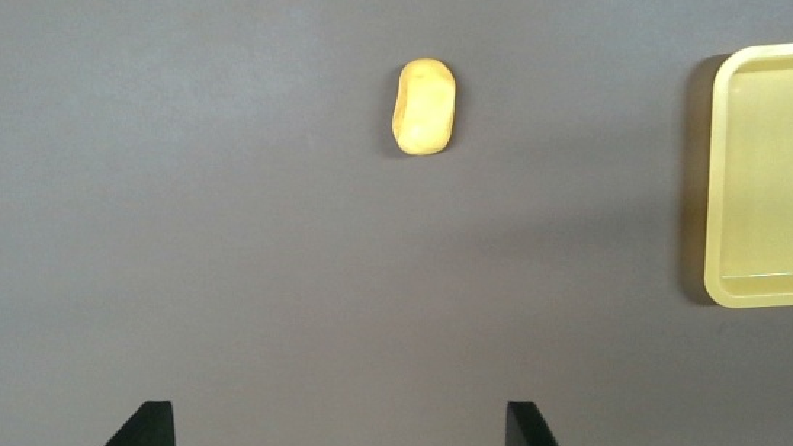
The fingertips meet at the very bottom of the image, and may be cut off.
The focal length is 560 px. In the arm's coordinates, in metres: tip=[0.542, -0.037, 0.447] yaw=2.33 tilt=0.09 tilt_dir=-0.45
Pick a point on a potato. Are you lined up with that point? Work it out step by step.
Potato: at (423, 106)
Where the gripper would land: (403, 235)
Offset right in the picture ≈ 0.023 m
Offset up in the picture ≈ 0.129 m
Picture right, in the arm's axes = (cos(yaw), sin(yaw)) = (cos(2.33), sin(2.33)) = (-0.688, 0.725)
Picture up, in the arm's axes = (-sin(yaw), cos(yaw)) = (-0.725, -0.688)
Move = offset right * picture right + offset up * picture up = 0.023 * (-0.688, 0.725) + 0.129 * (-0.725, -0.688) = (-0.109, -0.072) m
Goal = tip + move = (0.542, -0.037) + (-0.109, -0.072) = (0.433, -0.109) m
Length of the move = sqrt((-0.109)^2 + (-0.072)^2) = 0.131 m
Lined up (within 0.02 m)? 0.131 >= 0.02, so no
